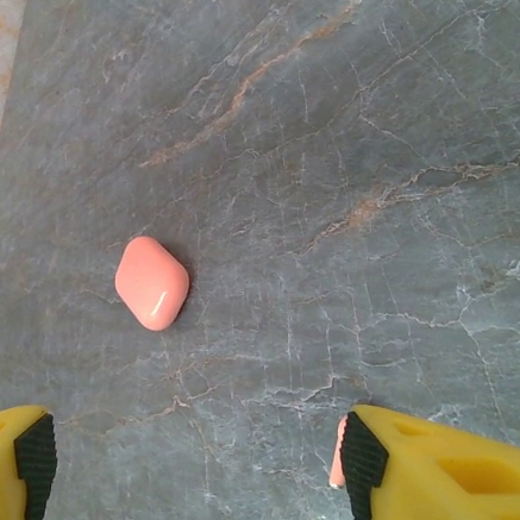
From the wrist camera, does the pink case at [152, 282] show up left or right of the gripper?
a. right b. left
b
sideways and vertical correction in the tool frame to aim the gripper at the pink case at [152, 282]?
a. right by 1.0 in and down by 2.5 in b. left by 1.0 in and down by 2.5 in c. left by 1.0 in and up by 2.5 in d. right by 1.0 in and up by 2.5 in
b
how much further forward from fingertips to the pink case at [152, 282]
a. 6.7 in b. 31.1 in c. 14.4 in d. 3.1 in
a
